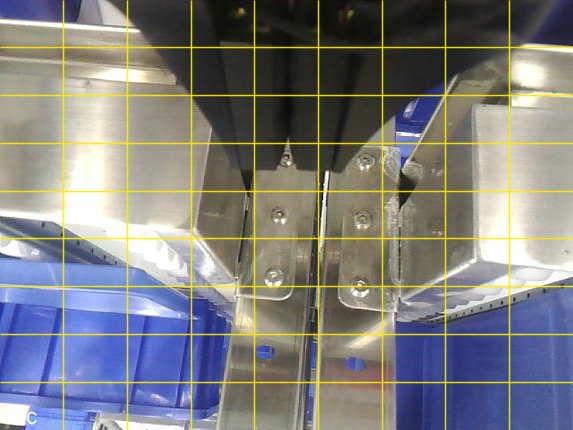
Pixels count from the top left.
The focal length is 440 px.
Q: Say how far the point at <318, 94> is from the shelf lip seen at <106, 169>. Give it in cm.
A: 13.9 cm
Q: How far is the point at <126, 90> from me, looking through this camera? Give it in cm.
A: 20.0 cm
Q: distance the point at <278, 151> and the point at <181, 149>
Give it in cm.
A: 10.3 cm
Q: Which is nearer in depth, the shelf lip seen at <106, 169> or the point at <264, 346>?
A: the shelf lip seen at <106, 169>
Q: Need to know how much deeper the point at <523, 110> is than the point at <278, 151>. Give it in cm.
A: 9.0 cm
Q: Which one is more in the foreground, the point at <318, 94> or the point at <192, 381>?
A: the point at <318, 94>
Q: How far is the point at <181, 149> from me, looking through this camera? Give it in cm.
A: 19.0 cm
